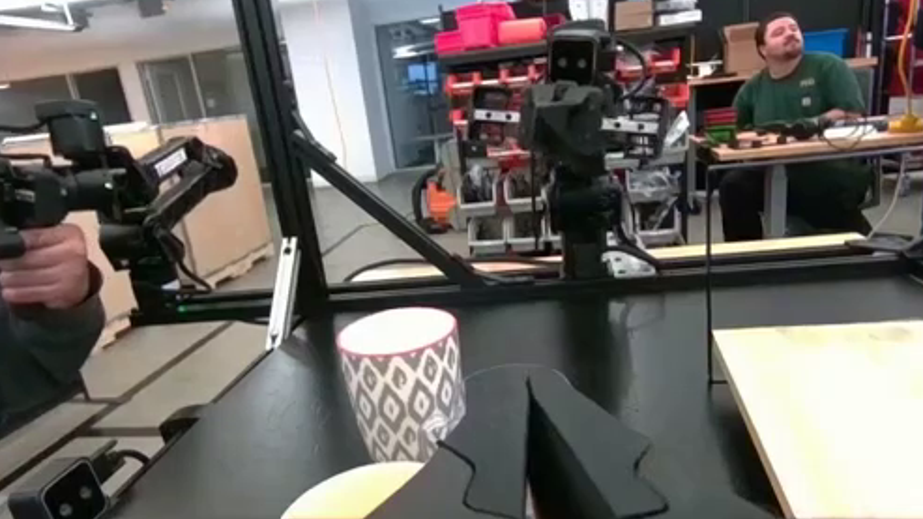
The TCP must translate sideways to align with the cup at (399, 345), by 4.6 cm left.
In the pointing direction, the distance still to close between the jaws and the cup at (399, 345) is 19.3 cm.
